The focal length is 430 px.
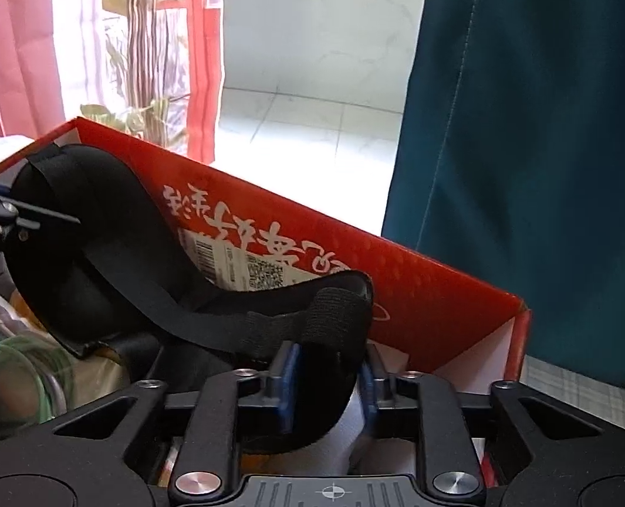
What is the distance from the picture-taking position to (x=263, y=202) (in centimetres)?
22.0

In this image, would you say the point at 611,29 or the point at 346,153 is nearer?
the point at 611,29

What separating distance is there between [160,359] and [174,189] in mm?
106

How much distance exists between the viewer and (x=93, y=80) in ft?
1.971

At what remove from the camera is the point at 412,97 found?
26.9cm

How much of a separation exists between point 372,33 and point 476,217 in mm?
1601

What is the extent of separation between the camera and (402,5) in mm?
1533

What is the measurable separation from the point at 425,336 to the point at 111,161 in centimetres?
18.6

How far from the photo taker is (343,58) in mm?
1726

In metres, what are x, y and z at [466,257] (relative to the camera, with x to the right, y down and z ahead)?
(0.118, 0.003, 0.322)

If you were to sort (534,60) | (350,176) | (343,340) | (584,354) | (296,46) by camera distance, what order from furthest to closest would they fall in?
(296,46), (350,176), (584,354), (534,60), (343,340)

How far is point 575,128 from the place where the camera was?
0.732 ft

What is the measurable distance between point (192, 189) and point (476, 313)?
0.164 m

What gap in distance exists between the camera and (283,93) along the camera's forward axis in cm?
185.9

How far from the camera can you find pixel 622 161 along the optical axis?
0.213 metres

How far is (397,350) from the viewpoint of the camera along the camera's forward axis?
0.745 feet

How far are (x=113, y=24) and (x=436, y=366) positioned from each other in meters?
0.672

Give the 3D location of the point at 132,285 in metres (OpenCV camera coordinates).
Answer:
(-0.086, 0.015, 0.196)

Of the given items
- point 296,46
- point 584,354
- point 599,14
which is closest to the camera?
point 599,14

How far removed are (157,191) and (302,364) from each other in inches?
6.96

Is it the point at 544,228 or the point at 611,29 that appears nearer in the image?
the point at 611,29

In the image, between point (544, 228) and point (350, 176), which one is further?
point (350, 176)

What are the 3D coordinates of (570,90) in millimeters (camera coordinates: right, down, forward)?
(151, -96, 213)
